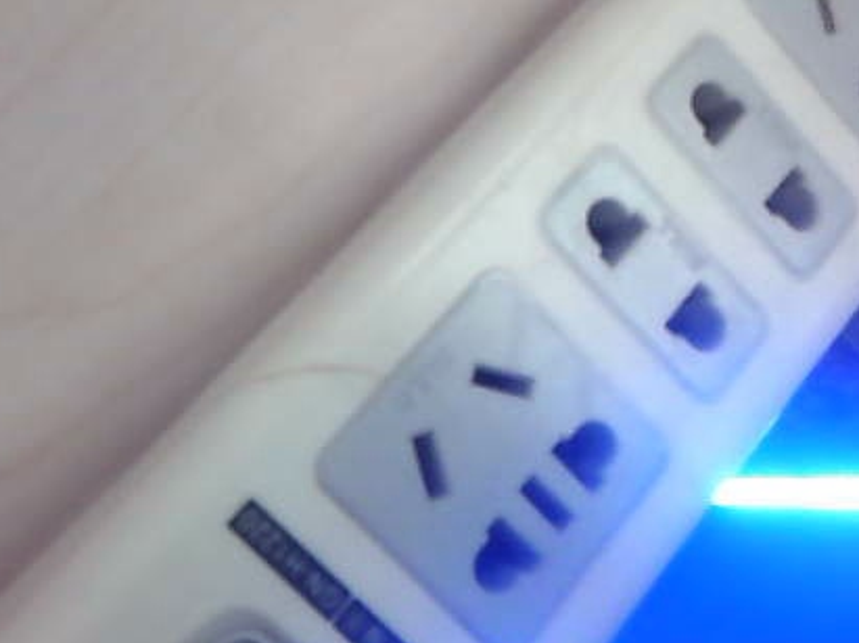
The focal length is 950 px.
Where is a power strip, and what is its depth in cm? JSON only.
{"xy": [439, 479], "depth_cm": 11.1}
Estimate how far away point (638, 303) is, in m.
0.12
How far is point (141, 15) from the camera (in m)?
0.14
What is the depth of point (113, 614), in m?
0.10
